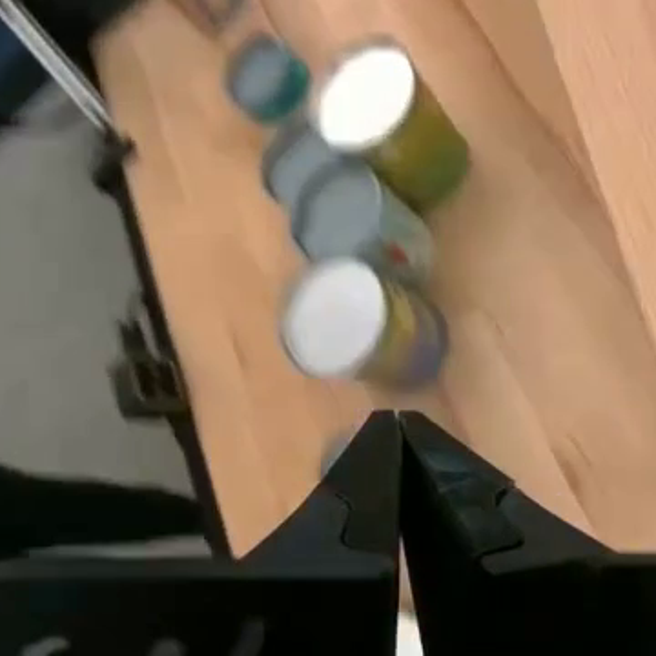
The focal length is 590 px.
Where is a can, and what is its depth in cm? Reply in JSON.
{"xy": [379, 117], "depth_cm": 32.6}
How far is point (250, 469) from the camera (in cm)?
43.8
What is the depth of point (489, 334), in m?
0.370
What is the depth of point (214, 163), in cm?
52.0
